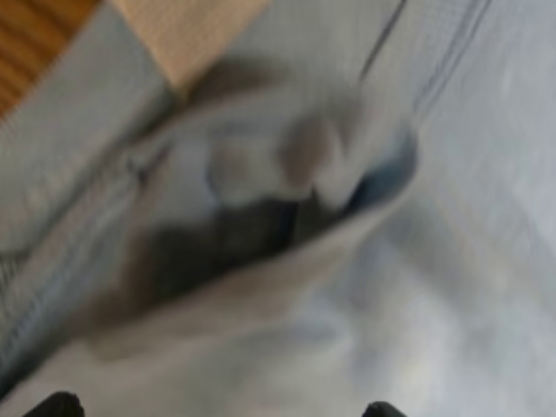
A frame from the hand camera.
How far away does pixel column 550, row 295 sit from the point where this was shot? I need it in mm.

Around 139 mm

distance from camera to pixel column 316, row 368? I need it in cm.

Around 13.4 cm

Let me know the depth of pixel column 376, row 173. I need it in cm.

Around 12.4 cm

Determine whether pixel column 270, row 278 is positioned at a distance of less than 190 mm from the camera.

Yes

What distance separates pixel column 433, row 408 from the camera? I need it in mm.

Around 144 mm

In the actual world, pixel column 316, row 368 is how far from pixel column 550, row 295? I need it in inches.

Around 2.5 in

